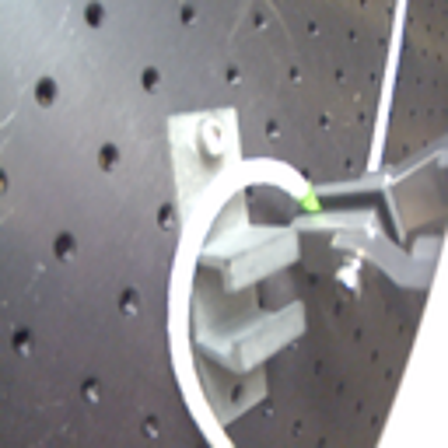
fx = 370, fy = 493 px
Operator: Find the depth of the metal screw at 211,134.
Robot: 12.3cm
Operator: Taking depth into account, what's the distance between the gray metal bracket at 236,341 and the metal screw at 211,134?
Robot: 5.2cm
